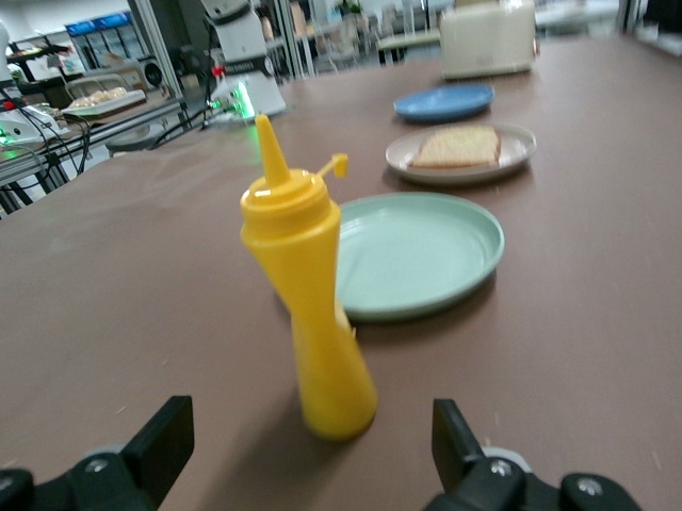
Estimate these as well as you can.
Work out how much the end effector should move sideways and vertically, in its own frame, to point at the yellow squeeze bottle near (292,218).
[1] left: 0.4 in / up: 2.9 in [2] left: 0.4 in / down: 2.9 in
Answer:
1
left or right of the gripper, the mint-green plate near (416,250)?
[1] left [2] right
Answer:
2
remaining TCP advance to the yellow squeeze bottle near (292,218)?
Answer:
0.4 in
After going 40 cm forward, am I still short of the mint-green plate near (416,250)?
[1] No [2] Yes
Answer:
1
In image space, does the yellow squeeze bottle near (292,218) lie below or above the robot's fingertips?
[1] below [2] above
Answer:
2
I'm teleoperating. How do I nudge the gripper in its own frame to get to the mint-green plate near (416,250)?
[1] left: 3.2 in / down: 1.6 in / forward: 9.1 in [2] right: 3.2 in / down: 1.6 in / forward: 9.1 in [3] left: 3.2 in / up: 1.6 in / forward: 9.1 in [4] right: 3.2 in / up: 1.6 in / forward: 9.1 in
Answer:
4
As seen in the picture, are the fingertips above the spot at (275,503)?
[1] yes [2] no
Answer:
1
